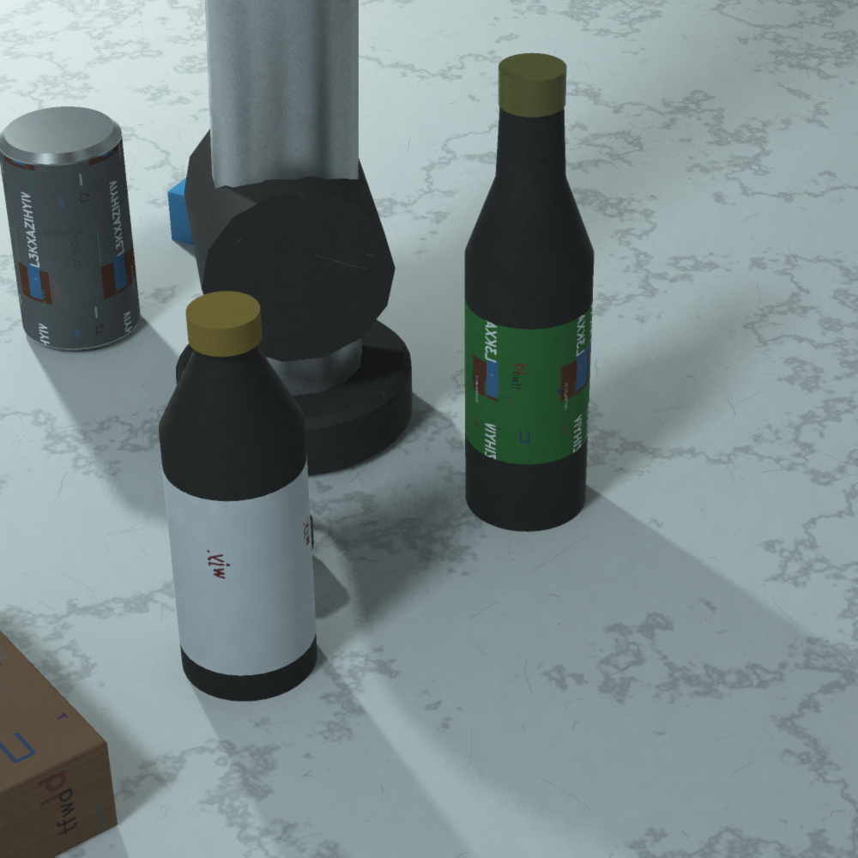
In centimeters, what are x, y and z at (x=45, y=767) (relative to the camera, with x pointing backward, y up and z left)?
(-82.3, -13.2, 15.0)

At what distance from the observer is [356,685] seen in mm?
932

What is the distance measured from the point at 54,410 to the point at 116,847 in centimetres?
33.1

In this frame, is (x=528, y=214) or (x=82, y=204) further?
(x=82, y=204)

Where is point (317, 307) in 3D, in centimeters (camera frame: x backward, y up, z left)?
(-102.1, 5.9, 5.4)

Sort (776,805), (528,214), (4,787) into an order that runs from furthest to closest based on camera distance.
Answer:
(528,214) > (776,805) > (4,787)

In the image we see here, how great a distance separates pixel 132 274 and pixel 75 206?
6.5 centimetres

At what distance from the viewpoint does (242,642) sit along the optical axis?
2.970 ft

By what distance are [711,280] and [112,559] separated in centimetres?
41.1

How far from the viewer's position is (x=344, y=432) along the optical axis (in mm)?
1054

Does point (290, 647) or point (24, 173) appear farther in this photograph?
point (24, 173)

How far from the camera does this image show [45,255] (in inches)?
44.55

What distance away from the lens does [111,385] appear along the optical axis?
1.14 metres

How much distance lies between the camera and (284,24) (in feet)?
3.13

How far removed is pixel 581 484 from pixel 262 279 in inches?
7.25

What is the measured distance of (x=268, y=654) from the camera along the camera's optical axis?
0.91 m

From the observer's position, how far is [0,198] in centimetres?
132.3
